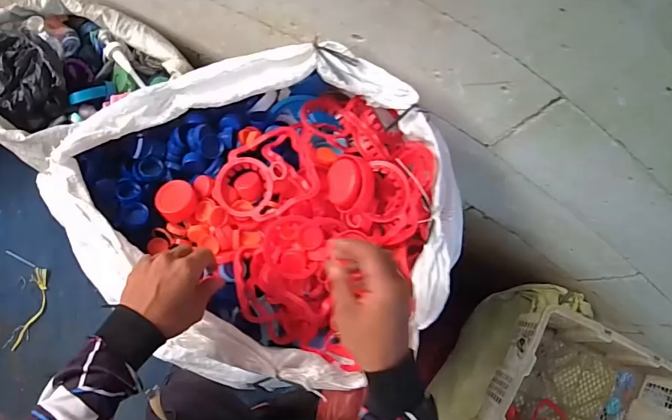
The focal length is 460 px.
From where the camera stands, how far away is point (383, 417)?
0.385 metres

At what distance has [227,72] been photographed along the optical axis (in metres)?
0.573

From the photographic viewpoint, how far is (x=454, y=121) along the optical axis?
64.9 centimetres

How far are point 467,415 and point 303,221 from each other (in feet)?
2.059

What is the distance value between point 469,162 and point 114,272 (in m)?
0.566

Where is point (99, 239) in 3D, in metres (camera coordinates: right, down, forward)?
(-0.281, 0.036, 0.500)

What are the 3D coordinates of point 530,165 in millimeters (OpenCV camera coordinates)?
(298, -66, 653)

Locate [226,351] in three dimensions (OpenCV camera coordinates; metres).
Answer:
(-0.116, 0.156, 0.479)

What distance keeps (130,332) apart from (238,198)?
26.3 centimetres

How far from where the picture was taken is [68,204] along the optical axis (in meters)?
0.505

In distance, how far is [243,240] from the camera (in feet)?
1.906

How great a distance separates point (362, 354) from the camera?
15.73 inches

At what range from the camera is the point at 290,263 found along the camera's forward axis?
55.8cm

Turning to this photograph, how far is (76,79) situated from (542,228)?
89.0 cm

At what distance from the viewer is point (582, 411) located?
0.878 metres

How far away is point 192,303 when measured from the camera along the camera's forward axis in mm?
422
